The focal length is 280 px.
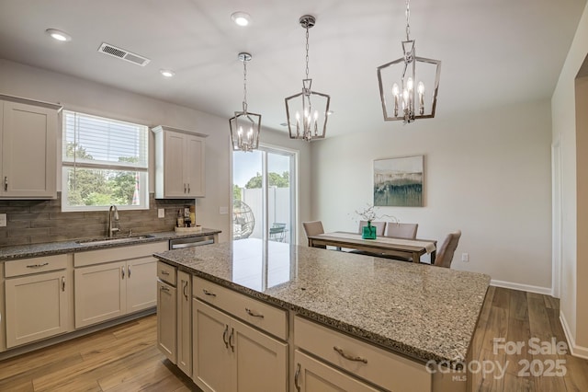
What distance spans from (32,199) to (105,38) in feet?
5.54

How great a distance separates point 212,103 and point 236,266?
113 inches

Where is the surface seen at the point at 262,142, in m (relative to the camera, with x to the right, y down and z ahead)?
(-0.61, -1.03, 5.41)

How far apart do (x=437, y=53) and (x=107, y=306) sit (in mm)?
4131

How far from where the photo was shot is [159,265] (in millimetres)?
2305

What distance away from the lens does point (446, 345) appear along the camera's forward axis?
0.91m

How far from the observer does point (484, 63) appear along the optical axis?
2852 mm

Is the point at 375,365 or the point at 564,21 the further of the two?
the point at 564,21

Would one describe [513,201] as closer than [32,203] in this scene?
No

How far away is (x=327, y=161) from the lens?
6.36m

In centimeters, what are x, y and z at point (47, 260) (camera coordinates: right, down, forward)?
(-223, 58, 254)

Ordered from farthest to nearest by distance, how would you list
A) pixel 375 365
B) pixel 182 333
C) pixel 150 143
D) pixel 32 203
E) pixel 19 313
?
pixel 150 143, pixel 32 203, pixel 19 313, pixel 182 333, pixel 375 365

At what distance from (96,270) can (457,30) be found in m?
3.96

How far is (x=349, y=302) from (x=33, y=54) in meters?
3.51

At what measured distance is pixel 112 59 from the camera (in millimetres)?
2727

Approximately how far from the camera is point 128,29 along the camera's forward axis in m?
2.27

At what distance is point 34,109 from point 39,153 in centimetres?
40

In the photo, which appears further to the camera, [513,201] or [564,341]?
[513,201]

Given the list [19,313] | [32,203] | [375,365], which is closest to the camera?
[375,365]

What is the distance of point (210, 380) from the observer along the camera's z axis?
5.84ft

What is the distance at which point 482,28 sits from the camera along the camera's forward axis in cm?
226

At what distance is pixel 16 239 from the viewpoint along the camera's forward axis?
278 centimetres

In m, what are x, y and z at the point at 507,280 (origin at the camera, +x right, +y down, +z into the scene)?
(3.20, 1.26, 4.22)
